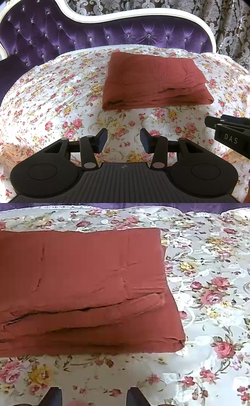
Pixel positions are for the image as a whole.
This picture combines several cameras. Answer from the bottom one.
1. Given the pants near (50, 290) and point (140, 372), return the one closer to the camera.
Point (140, 372).
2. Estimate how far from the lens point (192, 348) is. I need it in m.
About 0.260 m.
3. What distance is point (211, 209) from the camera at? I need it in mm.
About 529 mm.
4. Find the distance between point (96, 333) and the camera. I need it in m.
About 0.263 m.
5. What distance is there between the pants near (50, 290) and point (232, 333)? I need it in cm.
About 19.3 cm.
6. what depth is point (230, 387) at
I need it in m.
About 0.226 m.
